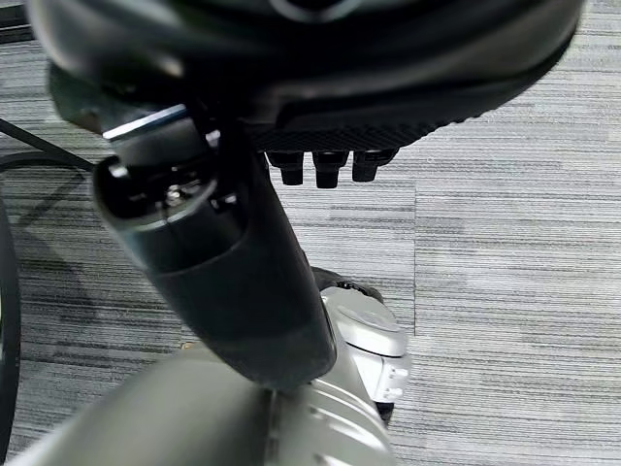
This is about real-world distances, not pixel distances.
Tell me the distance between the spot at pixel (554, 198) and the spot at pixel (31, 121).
about 1.306 metres

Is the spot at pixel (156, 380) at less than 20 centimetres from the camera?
yes

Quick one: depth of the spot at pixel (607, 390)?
about 0.548 metres

